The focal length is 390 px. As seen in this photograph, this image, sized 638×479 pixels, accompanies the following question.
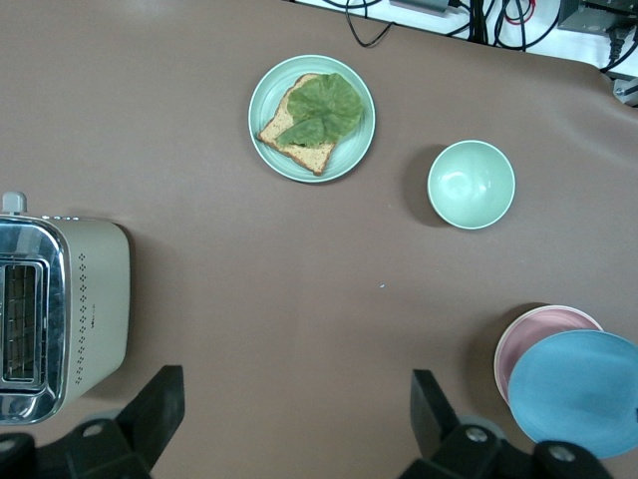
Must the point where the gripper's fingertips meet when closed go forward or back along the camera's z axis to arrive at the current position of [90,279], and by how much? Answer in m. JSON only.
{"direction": "forward", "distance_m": 0.339}

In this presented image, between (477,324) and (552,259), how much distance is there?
16.7cm

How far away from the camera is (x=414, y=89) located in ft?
2.07

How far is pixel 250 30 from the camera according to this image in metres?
0.62

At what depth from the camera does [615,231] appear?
0.64 metres

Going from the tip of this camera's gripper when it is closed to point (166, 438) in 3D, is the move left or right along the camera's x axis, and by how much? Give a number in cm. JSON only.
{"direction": "left", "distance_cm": 4.5}

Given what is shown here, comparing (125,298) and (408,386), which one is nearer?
(125,298)

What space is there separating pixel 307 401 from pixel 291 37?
59.8 centimetres

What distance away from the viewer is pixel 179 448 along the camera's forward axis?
25.21 inches

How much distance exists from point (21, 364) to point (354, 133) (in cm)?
55.0

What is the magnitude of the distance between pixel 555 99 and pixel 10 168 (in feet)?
2.95

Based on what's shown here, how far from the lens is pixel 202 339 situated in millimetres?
636

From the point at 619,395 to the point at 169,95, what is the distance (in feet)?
2.61

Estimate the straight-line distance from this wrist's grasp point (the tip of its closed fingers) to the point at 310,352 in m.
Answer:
0.49

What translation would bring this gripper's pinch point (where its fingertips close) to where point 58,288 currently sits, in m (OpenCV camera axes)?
(-0.303, -0.009, 0.290)

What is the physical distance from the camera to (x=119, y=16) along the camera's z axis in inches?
24.22

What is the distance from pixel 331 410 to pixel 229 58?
0.60 meters

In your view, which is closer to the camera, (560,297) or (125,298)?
(125,298)

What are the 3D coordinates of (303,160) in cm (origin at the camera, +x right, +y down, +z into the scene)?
(-2.9, -13.1, 60.7)

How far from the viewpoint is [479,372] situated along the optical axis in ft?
2.12

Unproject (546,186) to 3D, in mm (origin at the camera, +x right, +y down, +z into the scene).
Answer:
(374, -96, 639)

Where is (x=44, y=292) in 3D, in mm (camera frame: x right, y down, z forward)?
(-329, 58, 454)

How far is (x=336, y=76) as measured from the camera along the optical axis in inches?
23.84

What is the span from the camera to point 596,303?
64.6cm
